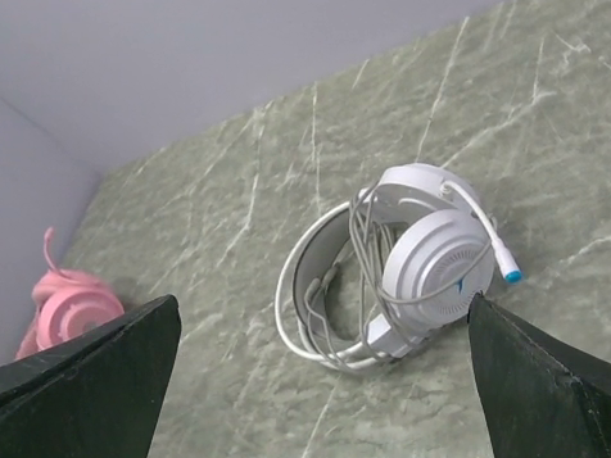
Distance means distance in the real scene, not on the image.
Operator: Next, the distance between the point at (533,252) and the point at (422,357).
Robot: Looks like 131 millimeters.
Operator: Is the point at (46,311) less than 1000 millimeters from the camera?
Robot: yes
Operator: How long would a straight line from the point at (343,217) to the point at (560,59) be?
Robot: Around 287 millimeters, point to point.
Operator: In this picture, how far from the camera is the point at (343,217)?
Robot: About 519 millimeters.
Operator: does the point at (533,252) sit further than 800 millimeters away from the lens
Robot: no
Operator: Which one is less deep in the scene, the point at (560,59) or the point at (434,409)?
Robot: That would be the point at (434,409).
